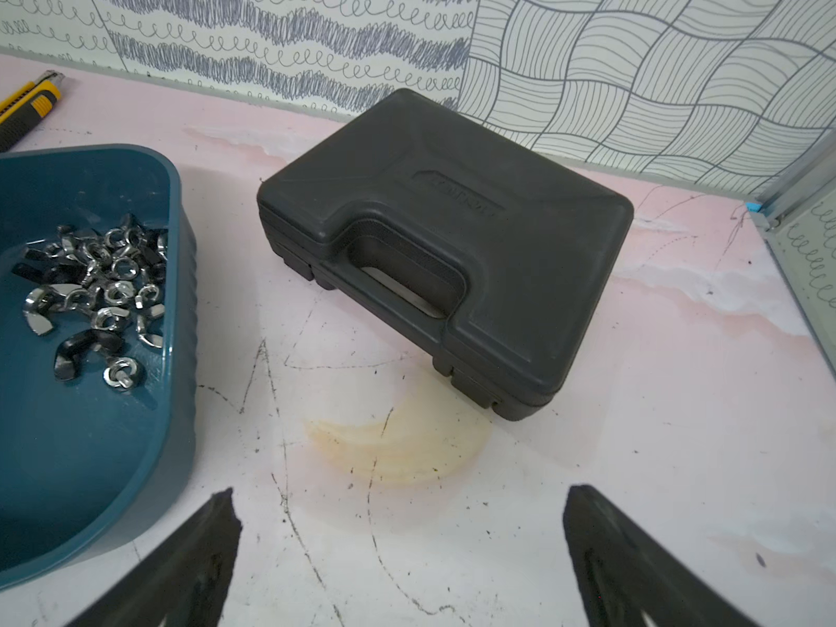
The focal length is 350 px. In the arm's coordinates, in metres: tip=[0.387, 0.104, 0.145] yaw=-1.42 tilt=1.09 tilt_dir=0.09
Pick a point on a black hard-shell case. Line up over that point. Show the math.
Black hard-shell case: pixel (446, 233)
Going straight down, the gripper lands at: (377, 543)
Offset right in the picture ≈ 0.035 m
Offset up in the picture ≈ 0.159 m
Picture right, in the arm's axes = (cos(yaw), sin(yaw)) = (cos(-1.42), sin(-1.42)) = (0.150, -0.989)
Picture up, in the arm's axes = (-sin(yaw), cos(yaw)) = (0.989, 0.150)
Move = offset right · picture right + offset up · picture up = 0.035 · (0.150, -0.989) + 0.159 · (0.989, 0.150) = (0.163, -0.011) m
New position = tip + move = (0.387, 0.104) + (0.163, -0.011) = (0.550, 0.093) m
Distance to move = √(0.163² + (-0.011)²) = 0.163 m
Lined up to begin with (within 0.02 m)? 0.163 ≥ 0.02, so no
